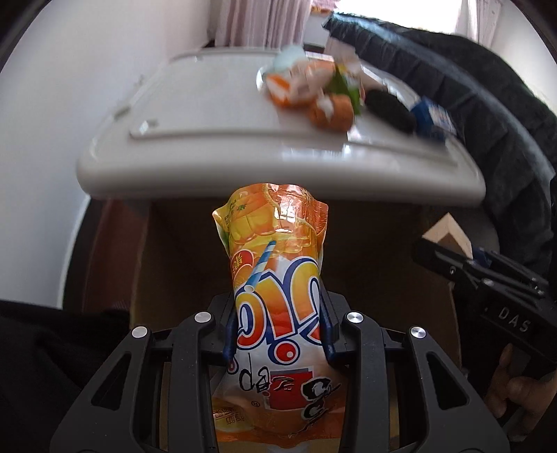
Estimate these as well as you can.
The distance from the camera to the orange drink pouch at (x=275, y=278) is 8.7 cm.
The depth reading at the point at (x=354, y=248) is 41.3 cm.
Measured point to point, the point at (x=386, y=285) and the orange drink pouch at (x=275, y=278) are 34.6 cm apart.
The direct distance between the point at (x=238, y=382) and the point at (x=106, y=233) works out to 66.9 cm.
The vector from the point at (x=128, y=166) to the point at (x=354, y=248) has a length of 40.3 cm.
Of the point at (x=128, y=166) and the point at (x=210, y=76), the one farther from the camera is the point at (x=210, y=76).
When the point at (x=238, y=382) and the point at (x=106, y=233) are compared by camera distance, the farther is the point at (x=106, y=233).
